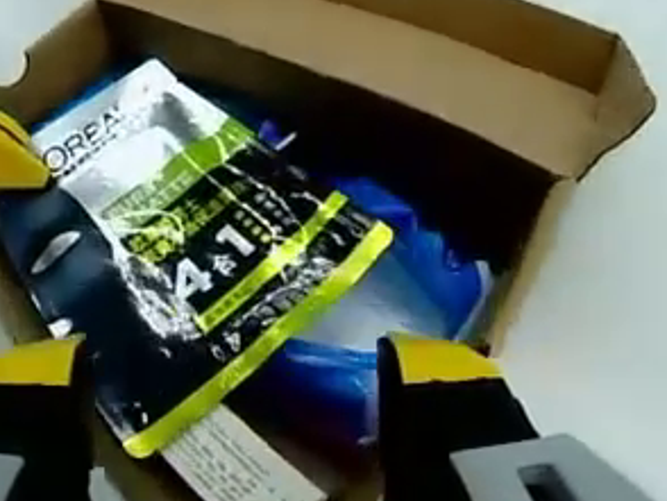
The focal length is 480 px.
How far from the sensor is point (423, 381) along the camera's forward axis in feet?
0.304

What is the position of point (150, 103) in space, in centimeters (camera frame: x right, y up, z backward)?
(-8.6, 6.9, -20.8)

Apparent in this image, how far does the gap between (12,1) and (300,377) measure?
2.102 feet

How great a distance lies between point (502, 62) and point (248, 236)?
0.640ft

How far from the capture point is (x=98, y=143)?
0.197m

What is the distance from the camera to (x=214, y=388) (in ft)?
0.485

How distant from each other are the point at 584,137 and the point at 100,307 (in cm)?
20.2

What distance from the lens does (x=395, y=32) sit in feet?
0.890

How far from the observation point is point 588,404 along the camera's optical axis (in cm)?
18.8

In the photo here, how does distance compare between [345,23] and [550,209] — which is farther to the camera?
[345,23]

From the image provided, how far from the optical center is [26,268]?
0.168 metres

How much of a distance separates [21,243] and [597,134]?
24.2cm

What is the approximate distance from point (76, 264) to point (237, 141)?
0.278ft

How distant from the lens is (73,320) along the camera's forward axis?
15.9 centimetres

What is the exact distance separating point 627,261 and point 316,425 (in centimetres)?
17.3

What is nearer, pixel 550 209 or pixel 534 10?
pixel 550 209

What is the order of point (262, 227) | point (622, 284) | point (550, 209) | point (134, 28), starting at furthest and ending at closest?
1. point (134, 28)
2. point (622, 284)
3. point (262, 227)
4. point (550, 209)

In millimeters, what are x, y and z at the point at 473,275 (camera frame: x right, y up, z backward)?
(53, -11, -178)

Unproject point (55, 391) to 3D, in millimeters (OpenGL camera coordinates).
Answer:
(-53, -32, -83)

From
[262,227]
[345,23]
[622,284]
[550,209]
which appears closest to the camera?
[550,209]

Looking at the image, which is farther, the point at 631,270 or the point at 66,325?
the point at 631,270

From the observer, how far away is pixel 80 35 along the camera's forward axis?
9.83 inches

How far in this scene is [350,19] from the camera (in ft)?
0.940
